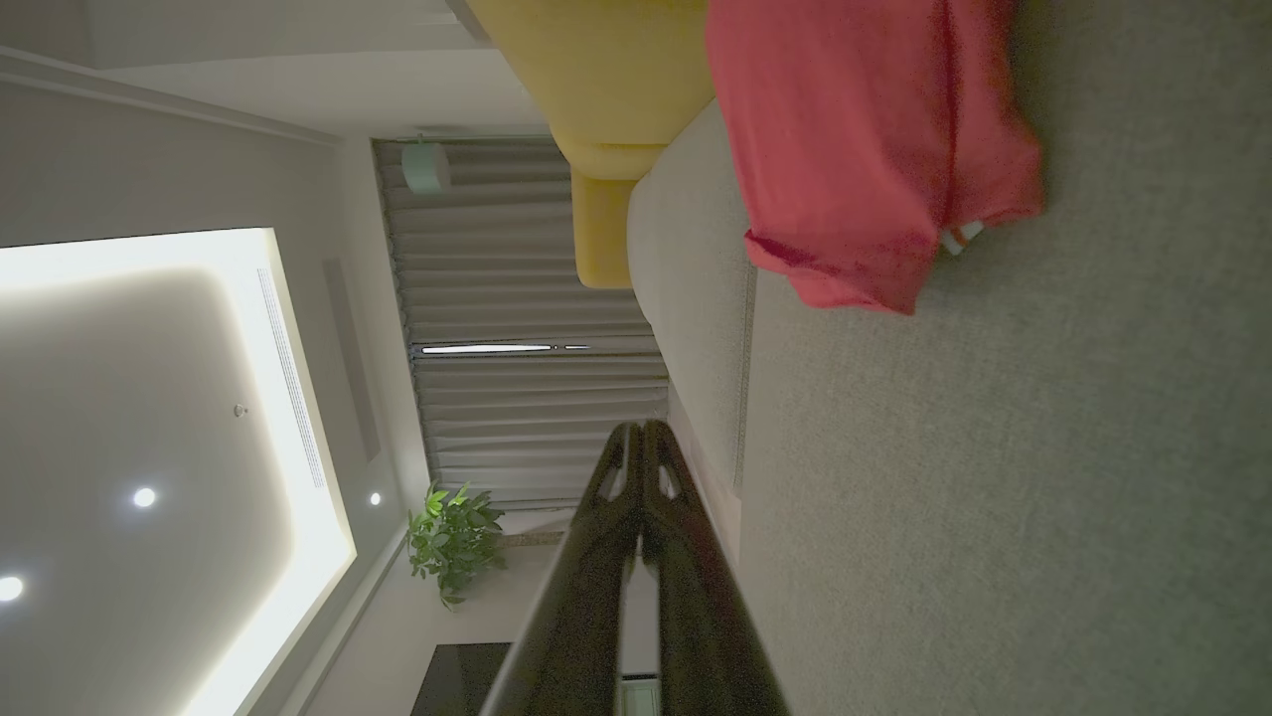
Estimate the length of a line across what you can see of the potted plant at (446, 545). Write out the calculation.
True size ≈ 71.1 cm
Edge pixels: (412, 574), (494, 508)
Apparent size = sqrt((494 - 412)^2 + (574 - 508)^2) = 105 px
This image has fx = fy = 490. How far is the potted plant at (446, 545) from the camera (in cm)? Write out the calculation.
Distance = focal length * true size / apparent size = 490 * 71.1 / 105 = 331.8 cm
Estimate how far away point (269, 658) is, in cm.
248.2
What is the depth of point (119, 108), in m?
1.74
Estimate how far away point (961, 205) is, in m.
0.13
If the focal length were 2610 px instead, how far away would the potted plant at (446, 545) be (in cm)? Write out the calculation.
Distance = focal length * true size / apparent size = 2610 * 71.1 / 105 = 1767.3 cm
